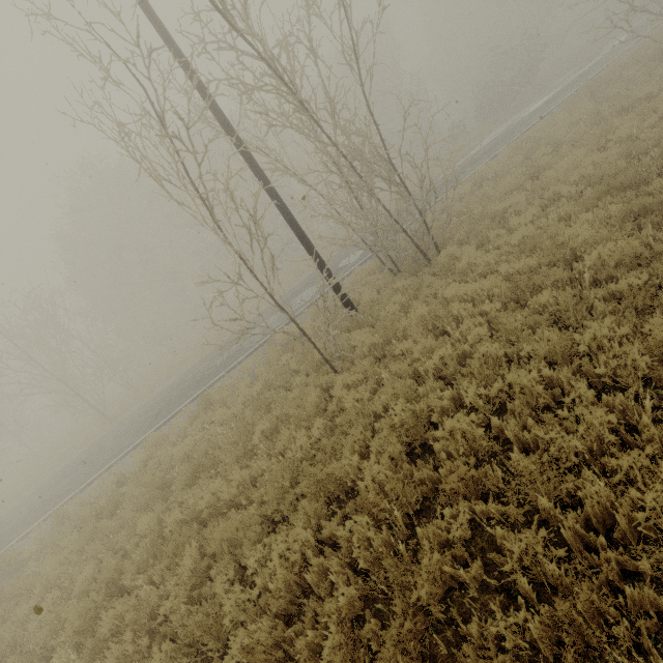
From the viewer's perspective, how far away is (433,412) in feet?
18.3

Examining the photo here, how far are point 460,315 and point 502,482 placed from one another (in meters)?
3.90

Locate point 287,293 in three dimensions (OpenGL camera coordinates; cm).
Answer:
(-281, 241, -2114)

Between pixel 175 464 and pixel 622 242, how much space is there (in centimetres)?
1133

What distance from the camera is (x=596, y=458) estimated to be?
143 inches

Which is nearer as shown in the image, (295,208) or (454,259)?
(454,259)

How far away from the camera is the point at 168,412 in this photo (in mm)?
14758

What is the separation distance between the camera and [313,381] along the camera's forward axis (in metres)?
8.50

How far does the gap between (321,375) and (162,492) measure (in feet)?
17.1

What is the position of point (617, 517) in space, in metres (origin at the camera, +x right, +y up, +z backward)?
(2.50, -1.62, -2.90)

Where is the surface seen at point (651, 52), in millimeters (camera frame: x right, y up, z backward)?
(15003, 13107, -15562)

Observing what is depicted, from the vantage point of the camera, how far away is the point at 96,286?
33.6m

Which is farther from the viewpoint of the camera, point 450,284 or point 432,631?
point 450,284

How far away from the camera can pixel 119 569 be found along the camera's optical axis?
7.13 metres

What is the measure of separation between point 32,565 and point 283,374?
9260mm

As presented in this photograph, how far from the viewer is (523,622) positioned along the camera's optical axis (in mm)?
2891

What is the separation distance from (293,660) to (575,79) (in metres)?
33.4

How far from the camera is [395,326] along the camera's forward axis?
8.14 meters

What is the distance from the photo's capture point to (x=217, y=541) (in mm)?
5406

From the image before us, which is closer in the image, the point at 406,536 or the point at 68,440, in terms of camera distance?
the point at 406,536

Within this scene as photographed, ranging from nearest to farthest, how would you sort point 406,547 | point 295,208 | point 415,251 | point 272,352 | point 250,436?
point 406,547 < point 250,436 < point 272,352 < point 415,251 < point 295,208

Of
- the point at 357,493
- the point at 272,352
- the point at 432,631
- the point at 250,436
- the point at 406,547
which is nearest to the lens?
the point at 432,631
